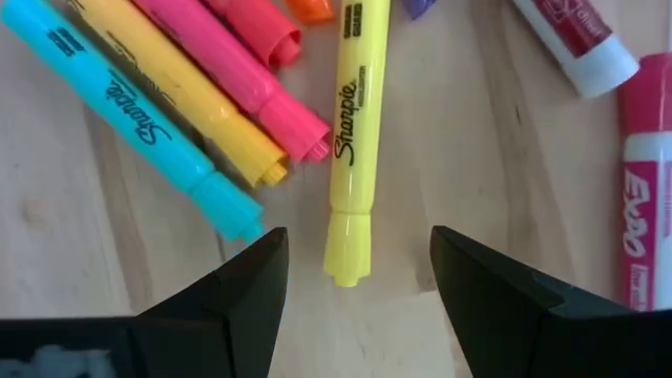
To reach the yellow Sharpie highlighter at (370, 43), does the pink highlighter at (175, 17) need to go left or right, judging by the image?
right
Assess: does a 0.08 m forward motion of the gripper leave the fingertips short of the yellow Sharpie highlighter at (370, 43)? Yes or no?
no
